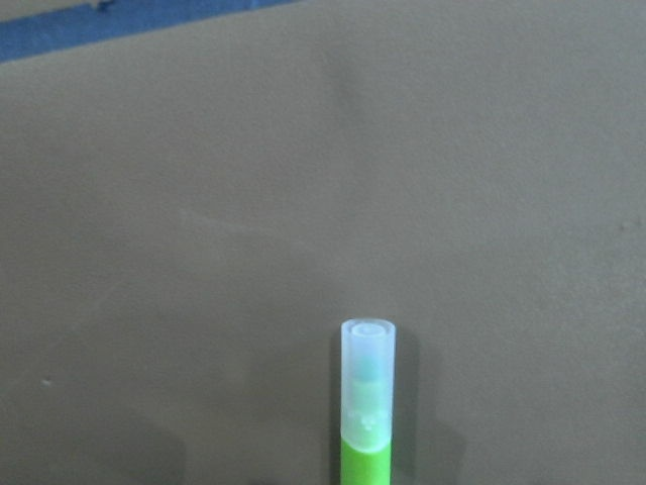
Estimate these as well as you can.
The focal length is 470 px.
Euclidean distance the surface at (193, 39) to the surface at (138, 151) - 3.5 centimeters.
range to the surface at (622, 119) - 13.3 centimeters.
camera range to the surface at (58, 78) - 13.2 centimeters.
viewer distance to the surface at (342, 204) - 13.8 centimeters.
spatial distance the surface at (58, 78) to the surface at (55, 352) - 8.4 centimeters.
the surface at (88, 316) observed depth - 14.7 centimeters.
the surface at (88, 316) → the surface at (342, 204) length - 8.7 centimeters.
